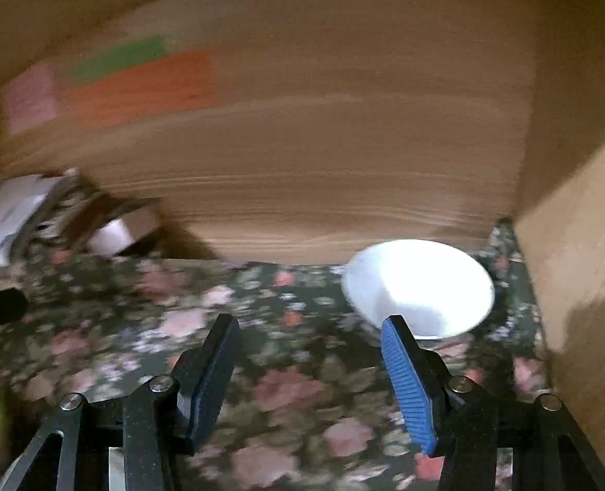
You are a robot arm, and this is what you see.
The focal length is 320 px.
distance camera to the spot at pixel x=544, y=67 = 19.6 cm
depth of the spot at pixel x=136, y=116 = 30.8 cm
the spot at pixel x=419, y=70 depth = 24.4 cm
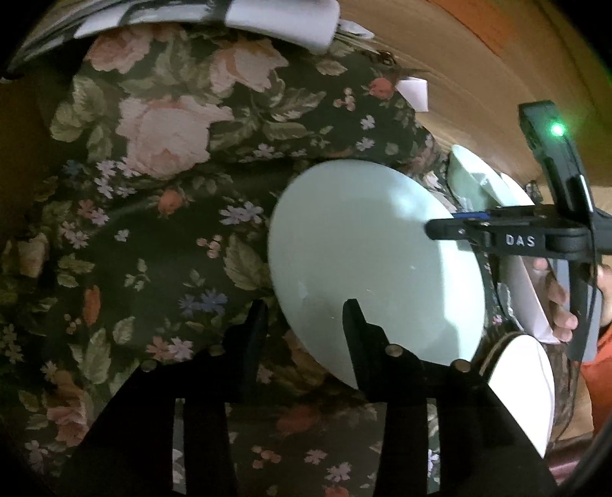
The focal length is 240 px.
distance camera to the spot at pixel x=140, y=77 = 6.4 cm
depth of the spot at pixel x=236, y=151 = 12.1 cm
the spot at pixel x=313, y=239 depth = 15.1 cm
